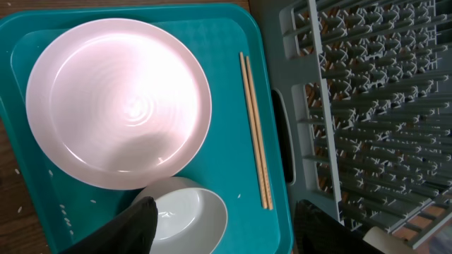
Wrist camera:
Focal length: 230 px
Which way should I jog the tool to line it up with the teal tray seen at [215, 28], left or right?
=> Left!
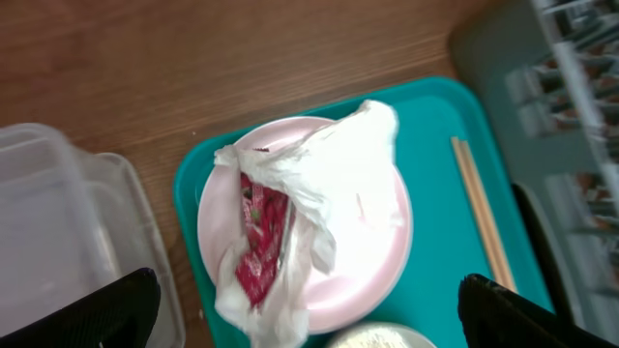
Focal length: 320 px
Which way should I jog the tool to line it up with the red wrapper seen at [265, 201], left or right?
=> Left!
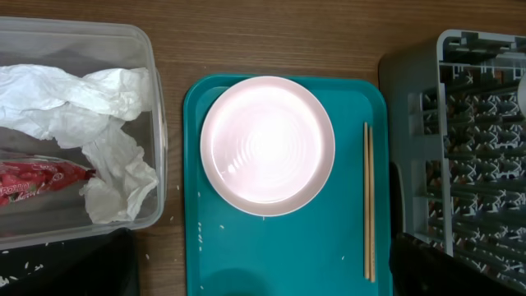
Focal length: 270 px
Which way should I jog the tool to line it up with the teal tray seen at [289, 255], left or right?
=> Right!
